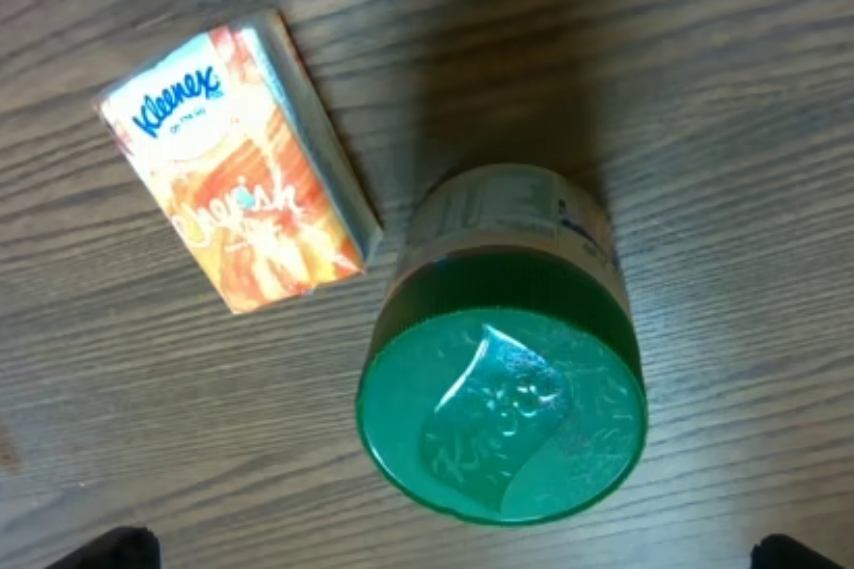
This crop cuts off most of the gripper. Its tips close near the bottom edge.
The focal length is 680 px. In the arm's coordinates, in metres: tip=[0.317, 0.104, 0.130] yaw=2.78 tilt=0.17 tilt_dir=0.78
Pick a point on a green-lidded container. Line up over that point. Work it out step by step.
Green-lidded container: pixel (501, 405)
Spot straight below the gripper: (478, 341)
Error right in the picture ≈ 0.006 m
Error up in the picture ≈ -0.016 m
Picture right, in the arm's axes = (cos(yaw), sin(yaw)) = (cos(2.78), sin(2.78)) = (-0.935, 0.354)
Picture up, in the arm's axes = (-sin(yaw), cos(yaw)) = (-0.354, -0.935)
Move = error right × picture right + error up × picture up = 0.006 × (-0.935, 0.354) + (-0.016) × (-0.354, -0.935) = (0.000, 0.017) m
New position = tip + move = (0.317, 0.104) + (0.000, 0.017) = (0.317, 0.121) m
Length of the move = √(0.000² + 0.017²) = 0.017 m
Lined up to begin with (within 0.02 m)? 0.017 < 0.02, so yes
